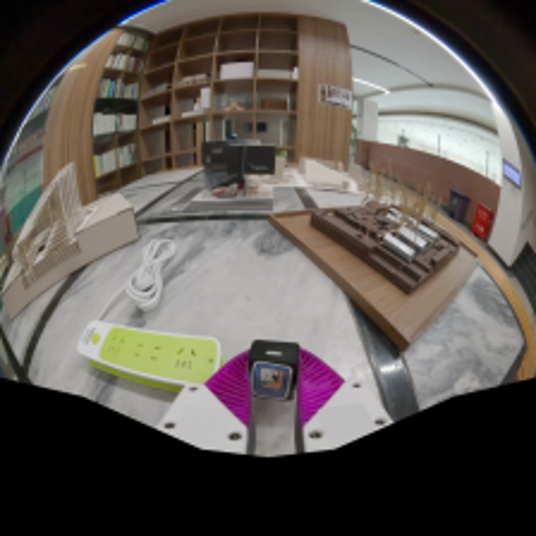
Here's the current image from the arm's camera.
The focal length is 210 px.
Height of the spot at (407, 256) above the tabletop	4.0 centimetres.
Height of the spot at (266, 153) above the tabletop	16.2 centimetres.
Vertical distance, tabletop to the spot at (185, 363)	3.1 centimetres.
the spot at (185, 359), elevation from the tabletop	3.1 centimetres.
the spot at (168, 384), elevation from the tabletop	2.5 centimetres.
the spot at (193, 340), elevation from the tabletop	3.1 centimetres.
